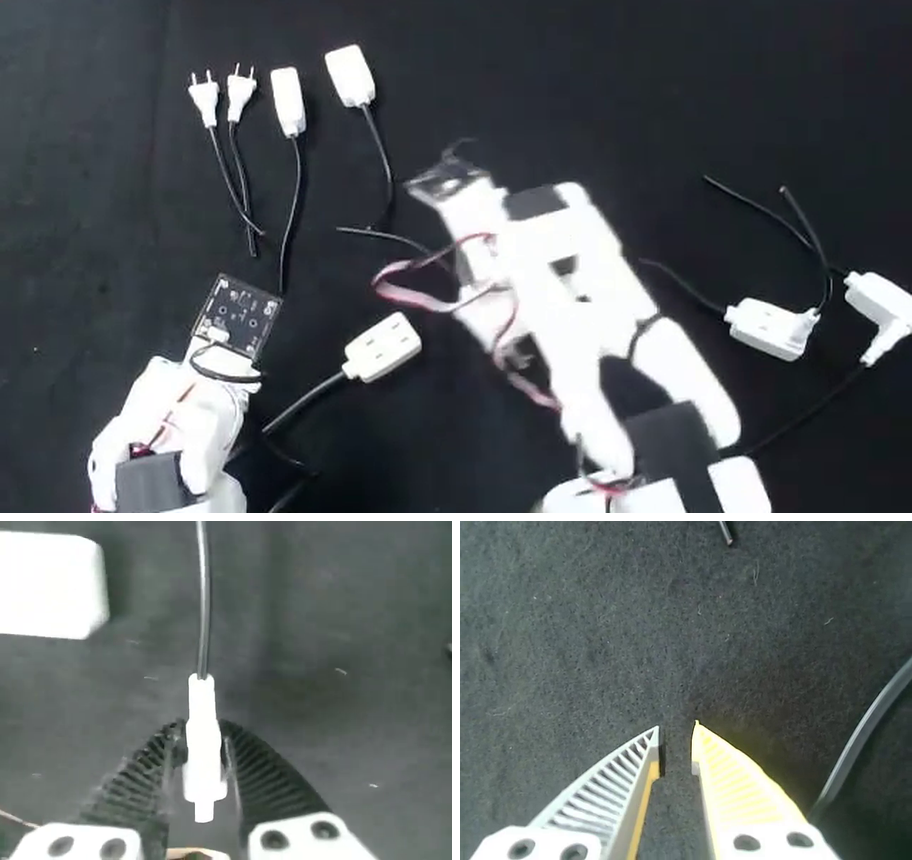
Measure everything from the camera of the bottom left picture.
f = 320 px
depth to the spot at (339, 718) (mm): 146
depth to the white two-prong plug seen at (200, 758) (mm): 120
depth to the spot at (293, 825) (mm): 79
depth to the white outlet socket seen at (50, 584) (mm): 107
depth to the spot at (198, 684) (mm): 116
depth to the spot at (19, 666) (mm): 140
